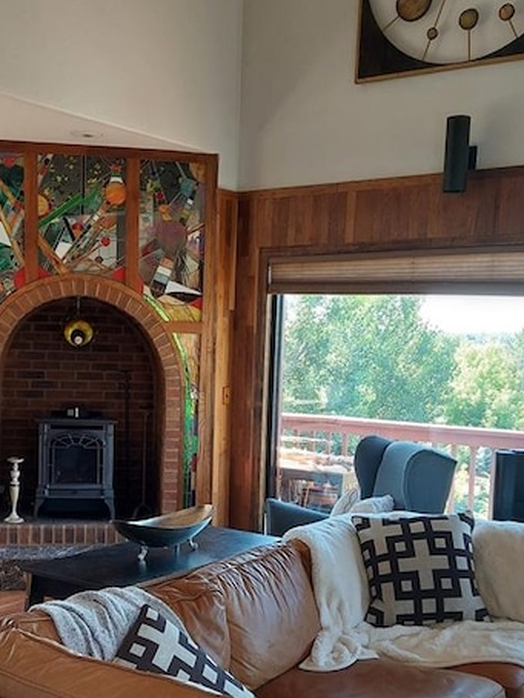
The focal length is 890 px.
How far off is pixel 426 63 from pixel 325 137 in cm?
72

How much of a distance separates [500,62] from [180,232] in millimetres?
2057

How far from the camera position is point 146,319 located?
556 centimetres

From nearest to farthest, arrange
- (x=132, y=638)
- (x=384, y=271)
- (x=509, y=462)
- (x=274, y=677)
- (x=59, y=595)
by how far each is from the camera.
(x=132, y=638)
(x=274, y=677)
(x=59, y=595)
(x=509, y=462)
(x=384, y=271)

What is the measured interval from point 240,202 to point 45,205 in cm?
130

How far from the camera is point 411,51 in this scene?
17.4ft

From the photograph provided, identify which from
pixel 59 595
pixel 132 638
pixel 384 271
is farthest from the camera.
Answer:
pixel 384 271

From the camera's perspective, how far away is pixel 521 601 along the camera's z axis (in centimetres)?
351

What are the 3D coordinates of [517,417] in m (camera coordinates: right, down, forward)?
(1.44, 0.40, 5.16)

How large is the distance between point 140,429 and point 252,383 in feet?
2.86

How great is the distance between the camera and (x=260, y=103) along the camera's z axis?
19.3 feet

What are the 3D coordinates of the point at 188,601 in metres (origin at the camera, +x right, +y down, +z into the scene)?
(-0.23, 0.79, 2.72)

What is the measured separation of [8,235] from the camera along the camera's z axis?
535 cm

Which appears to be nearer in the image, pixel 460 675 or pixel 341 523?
pixel 460 675

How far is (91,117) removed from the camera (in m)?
4.78

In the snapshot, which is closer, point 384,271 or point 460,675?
point 460,675

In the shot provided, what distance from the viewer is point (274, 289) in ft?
19.2

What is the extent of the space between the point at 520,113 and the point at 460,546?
251 centimetres

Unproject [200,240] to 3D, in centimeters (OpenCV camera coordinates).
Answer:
(-40, -68, 571)

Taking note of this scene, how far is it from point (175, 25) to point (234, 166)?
3.12 feet

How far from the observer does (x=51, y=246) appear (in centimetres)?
542

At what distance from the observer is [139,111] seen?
5.10m
